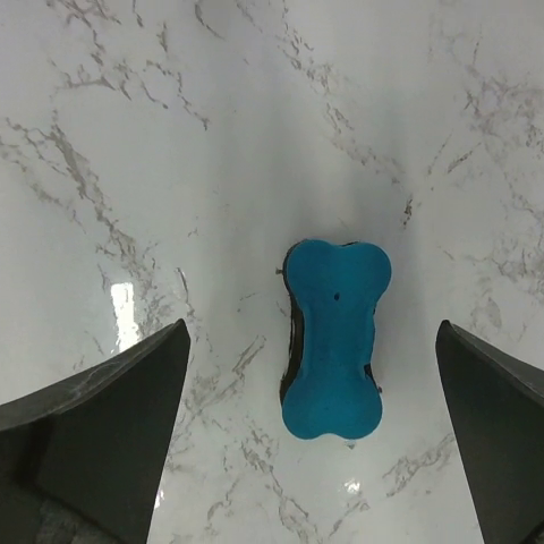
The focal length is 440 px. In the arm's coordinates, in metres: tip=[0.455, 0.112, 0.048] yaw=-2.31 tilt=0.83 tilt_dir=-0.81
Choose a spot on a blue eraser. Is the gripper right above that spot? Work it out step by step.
Blue eraser: at (337, 283)
Spot straight below the gripper: (309, 330)
Offset right in the picture ≈ 0.010 m
Offset up in the picture ≈ 0.017 m
Picture right, in the arm's axes = (cos(yaw), sin(yaw)) = (cos(-2.31), sin(-2.31)) = (-0.674, -0.739)
Picture up, in the arm's axes = (-sin(yaw), cos(yaw)) = (0.739, -0.674)
Move = offset right * picture right + offset up * picture up = 0.010 * (-0.674, -0.739) + 0.017 * (0.739, -0.674) = (0.006, -0.019) m
Goal = tip + move = (0.455, 0.112) + (0.006, -0.019) = (0.461, 0.093) m
Distance to move = sqrt(0.006^2 + (-0.019)^2) = 0.01992 m
Lined up (within 0.02 m)? 0.01992 < 0.02, so yes
